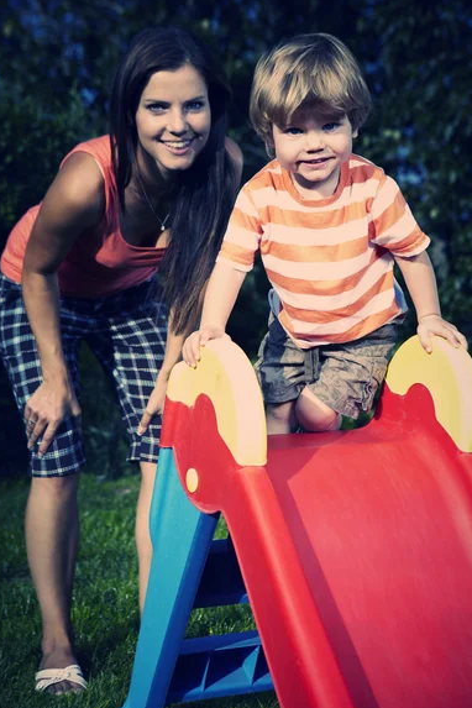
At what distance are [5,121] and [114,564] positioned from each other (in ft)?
9.92

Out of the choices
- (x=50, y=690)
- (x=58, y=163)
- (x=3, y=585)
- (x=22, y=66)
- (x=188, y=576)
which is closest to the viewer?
(x=188, y=576)

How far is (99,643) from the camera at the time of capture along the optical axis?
2.80 m

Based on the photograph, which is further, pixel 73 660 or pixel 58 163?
pixel 58 163

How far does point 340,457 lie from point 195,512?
0.35 metres

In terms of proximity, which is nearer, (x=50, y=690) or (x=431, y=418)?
(x=431, y=418)

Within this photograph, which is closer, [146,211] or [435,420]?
[435,420]

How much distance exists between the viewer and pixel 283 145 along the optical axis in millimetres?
2085

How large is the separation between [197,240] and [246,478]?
3.24 ft

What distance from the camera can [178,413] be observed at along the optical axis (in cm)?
213

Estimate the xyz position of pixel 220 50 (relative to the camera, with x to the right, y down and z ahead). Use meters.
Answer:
(-0.12, -2.35, 6.76)

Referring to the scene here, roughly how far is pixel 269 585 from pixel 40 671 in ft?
3.76

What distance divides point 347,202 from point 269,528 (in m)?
0.88

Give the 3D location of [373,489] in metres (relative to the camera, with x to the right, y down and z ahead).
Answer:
(0.31, 0.30, 1.94)

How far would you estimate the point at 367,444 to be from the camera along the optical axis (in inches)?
80.5

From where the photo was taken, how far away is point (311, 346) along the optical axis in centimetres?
230

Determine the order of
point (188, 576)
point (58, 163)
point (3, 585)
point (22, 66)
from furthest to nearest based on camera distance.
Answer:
point (22, 66) > point (58, 163) > point (3, 585) > point (188, 576)

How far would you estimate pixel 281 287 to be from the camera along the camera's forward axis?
2254 millimetres

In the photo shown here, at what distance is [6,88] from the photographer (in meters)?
6.38

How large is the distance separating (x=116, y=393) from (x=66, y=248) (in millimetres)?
591

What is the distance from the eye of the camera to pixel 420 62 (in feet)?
19.7

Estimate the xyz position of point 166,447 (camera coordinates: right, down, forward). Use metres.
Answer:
(-0.17, 0.23, 2.16)

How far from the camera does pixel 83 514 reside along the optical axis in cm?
446
